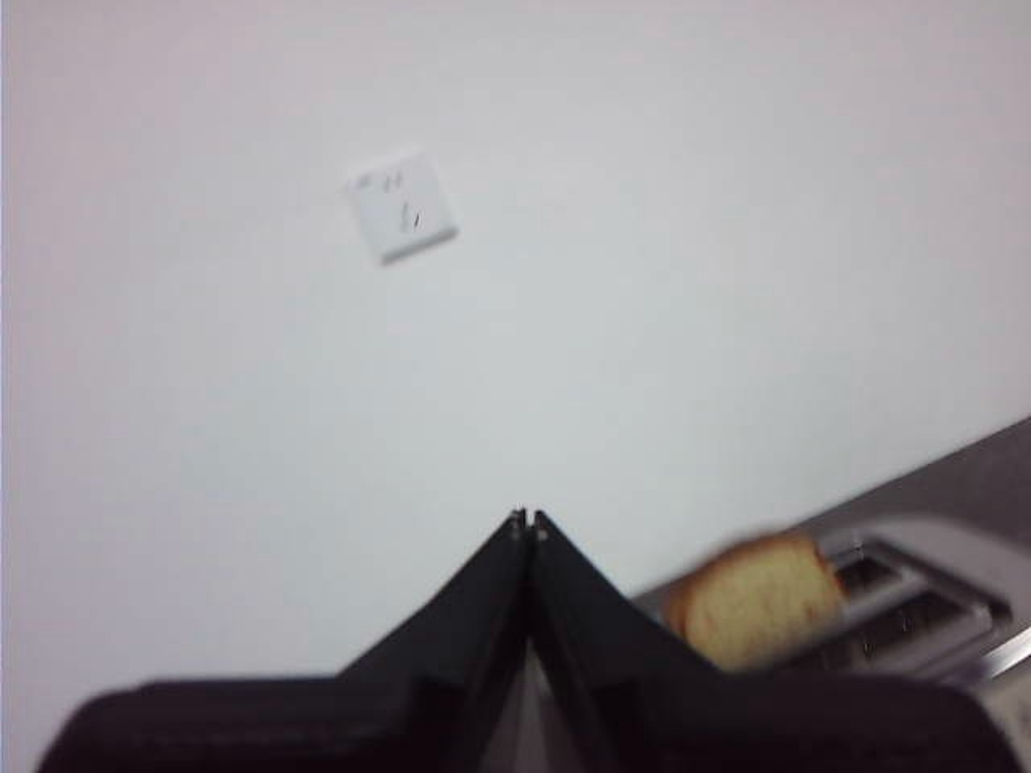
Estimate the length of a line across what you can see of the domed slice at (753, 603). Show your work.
Real size ≈ 6.6 cm
Opposite edges: (723, 551), (783, 654)
Apparent size = √((783 − 723)² + (654 − 551)²) = 119 px
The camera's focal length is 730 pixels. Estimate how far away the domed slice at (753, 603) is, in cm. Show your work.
Depth = focal length × real size ÷ apparent size = 730 × 6.6 ÷ 119 = 40.5 cm
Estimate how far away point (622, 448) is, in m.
0.81
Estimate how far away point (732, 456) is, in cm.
83.3
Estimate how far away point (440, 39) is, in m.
0.76
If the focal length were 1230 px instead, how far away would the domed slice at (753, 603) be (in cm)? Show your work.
Depth = focal length × real size ÷ apparent size = 1230 × 6.6 ÷ 119 = 68.2 cm
